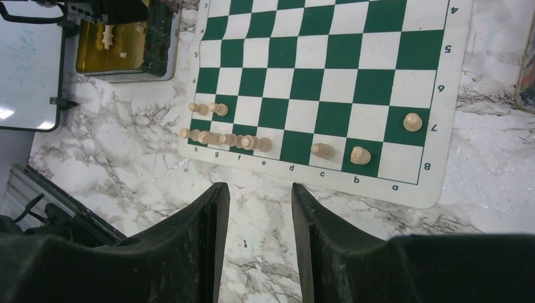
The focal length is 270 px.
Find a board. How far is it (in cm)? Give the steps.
Position in the image: (320, 69)
Opposite edges: (191, 62), (455, 105)
Apparent span = √((455 - 191)² + (105 - 62)²) = 267 px
Physical span ≈ 33.2 cm
Depth = focal length × physical span / apparent span = 270 × 33.2 / 267 = 33.6 cm
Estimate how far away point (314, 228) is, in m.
0.083
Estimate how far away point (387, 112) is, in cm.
27.6
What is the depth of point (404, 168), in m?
0.267
